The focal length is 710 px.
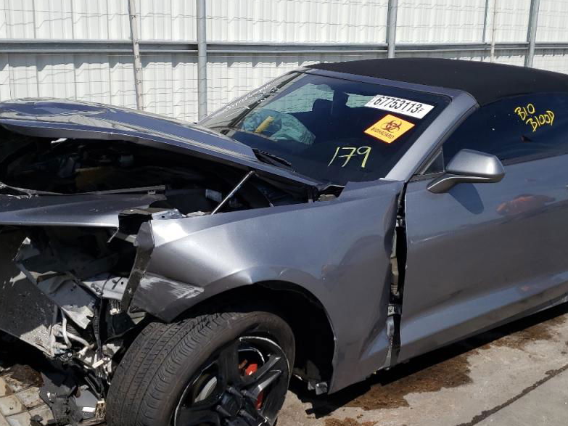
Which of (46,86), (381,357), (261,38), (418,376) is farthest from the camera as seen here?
(261,38)

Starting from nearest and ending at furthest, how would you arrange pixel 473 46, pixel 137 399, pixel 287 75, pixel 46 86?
pixel 137 399
pixel 287 75
pixel 46 86
pixel 473 46

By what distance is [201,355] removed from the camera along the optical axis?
2.58m

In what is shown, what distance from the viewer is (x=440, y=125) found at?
3325 millimetres

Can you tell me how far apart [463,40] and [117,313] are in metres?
8.65

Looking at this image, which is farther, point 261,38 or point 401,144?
point 261,38

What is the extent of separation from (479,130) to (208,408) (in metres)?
1.86

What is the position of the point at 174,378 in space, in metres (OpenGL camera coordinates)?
(-0.39, -0.58, -2.54)

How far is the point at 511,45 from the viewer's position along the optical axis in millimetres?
10923

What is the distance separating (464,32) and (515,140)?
277 inches

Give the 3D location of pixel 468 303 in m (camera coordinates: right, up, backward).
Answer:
(0.90, -0.44, -3.45)

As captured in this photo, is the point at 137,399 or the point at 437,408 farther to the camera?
the point at 437,408

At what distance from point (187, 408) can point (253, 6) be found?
5.79 metres

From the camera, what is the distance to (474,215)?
330 centimetres

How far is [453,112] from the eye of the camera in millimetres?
3383

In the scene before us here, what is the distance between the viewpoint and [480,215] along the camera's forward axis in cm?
333

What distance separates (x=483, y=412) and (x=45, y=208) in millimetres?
2237

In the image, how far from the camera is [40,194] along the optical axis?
2.92 metres

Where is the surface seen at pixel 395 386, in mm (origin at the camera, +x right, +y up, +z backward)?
(575, -891, -3651)

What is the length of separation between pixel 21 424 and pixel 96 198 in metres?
1.00

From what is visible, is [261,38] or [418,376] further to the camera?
[261,38]

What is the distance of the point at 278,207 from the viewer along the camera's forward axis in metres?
2.79

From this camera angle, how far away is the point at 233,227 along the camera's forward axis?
2.62 metres
